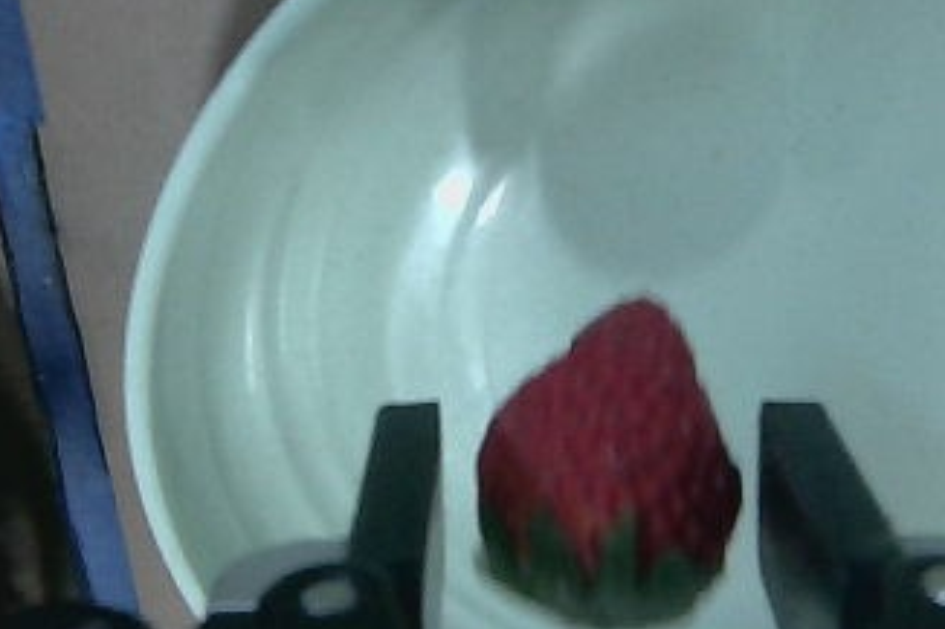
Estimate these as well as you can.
Set the gripper width for the berry at column 613, row 462: how wide is it? The true width of the berry at column 613, row 462 is 29 millimetres.
If I'm looking through this camera, how far away is the berry at column 613, row 462? Along the camera's viewing axis, the berry at column 613, row 462 is 141 millimetres out.
